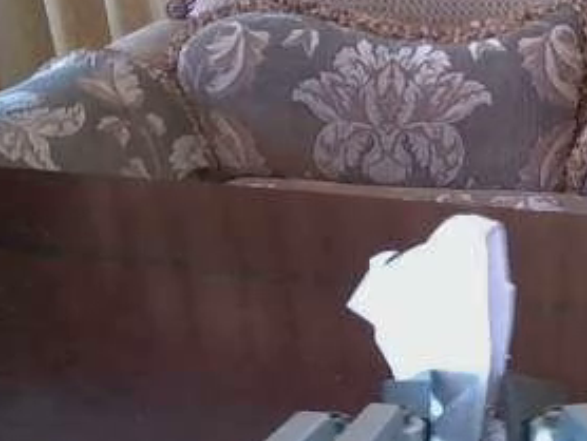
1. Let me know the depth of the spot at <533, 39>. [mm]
Roughly 1255 millimeters.
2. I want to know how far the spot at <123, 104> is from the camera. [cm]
Looks like 138.3 centimeters.
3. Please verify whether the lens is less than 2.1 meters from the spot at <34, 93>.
yep
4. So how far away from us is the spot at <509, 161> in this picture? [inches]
The spot at <509, 161> sits about 50.1 inches away.
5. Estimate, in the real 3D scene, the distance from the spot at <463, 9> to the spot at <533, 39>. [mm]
Straight line: 191 millimeters.
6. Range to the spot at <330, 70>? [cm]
Around 134.6 centimeters.
